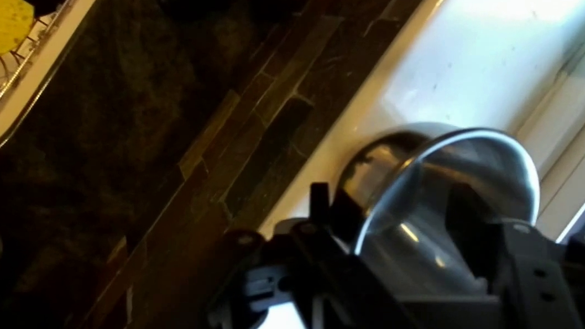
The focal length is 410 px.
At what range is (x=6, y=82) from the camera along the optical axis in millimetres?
431

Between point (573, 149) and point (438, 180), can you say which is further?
point (573, 149)

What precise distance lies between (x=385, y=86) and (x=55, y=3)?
1.326 feet

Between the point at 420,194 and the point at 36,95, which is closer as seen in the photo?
the point at 420,194

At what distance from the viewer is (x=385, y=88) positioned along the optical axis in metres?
0.186

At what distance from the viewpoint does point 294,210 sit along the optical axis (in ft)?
0.623

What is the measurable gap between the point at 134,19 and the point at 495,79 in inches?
12.73

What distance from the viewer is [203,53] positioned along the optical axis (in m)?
0.418

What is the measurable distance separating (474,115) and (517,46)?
4.1 centimetres

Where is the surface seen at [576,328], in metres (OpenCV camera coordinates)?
(0.053, 0.031, 0.073)

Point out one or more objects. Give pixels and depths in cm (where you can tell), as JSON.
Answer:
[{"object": "silver bowl", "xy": [417, 243], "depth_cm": 19.9}, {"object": "window sill", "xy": [456, 72]}]

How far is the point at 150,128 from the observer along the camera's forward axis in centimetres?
42.5

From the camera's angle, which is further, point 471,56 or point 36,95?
point 36,95

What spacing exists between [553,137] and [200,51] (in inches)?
12.79

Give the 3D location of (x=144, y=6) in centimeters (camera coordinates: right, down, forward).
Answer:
(-13.7, -14.7, 38.7)

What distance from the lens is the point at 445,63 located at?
0.192 m

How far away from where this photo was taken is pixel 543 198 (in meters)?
0.220

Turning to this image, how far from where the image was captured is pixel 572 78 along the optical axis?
0.722 feet
